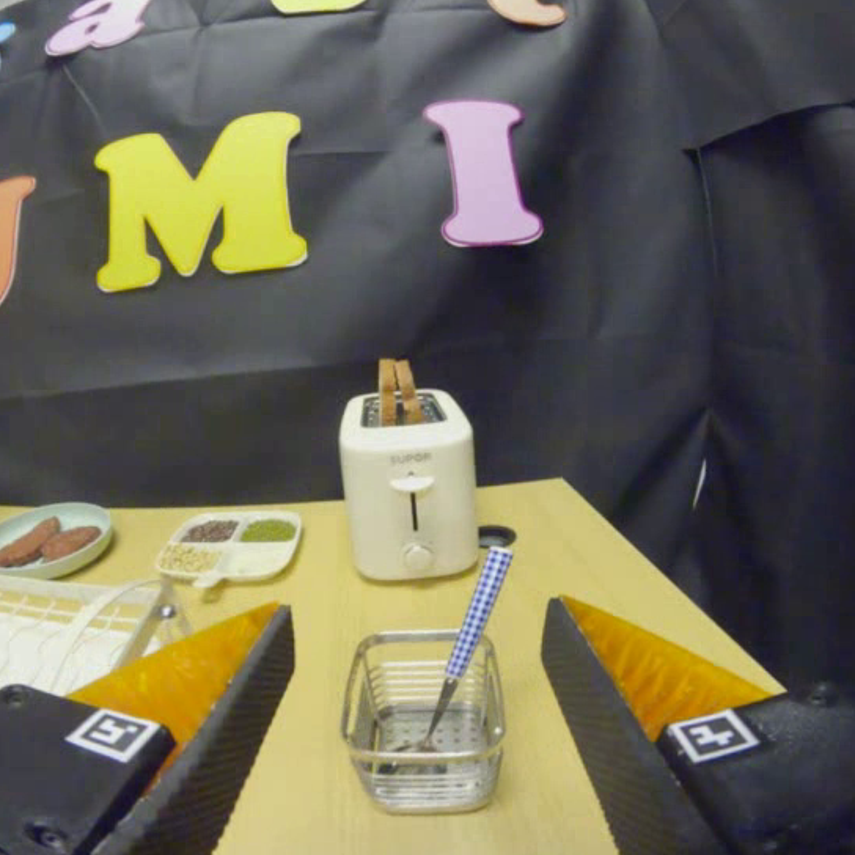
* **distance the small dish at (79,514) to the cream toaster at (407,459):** 21in.
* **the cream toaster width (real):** 5in.
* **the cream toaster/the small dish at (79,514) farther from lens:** The small dish.
